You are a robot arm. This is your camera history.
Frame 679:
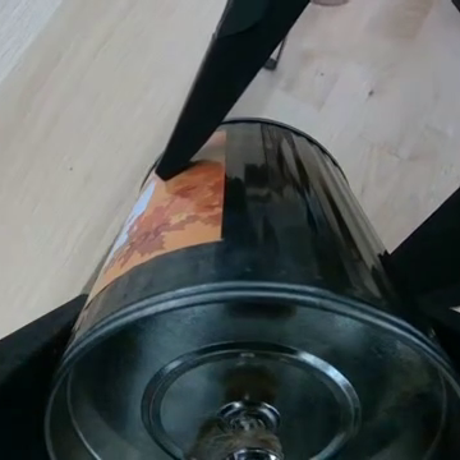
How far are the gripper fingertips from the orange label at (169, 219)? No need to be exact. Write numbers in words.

thirty-seven millimetres

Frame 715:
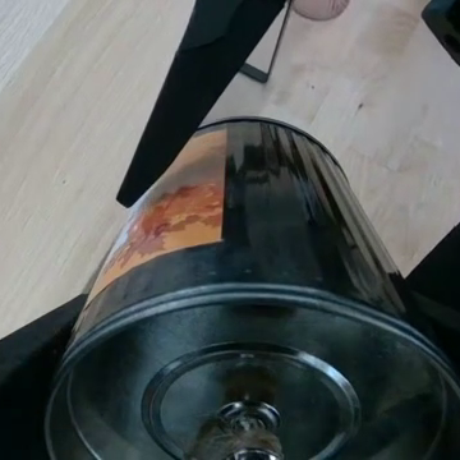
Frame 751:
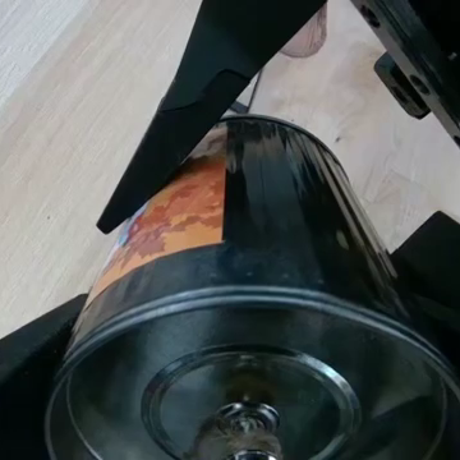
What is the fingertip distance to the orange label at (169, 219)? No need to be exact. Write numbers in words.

thirty-two millimetres

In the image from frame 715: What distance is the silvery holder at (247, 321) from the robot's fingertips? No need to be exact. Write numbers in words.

thirty-two millimetres

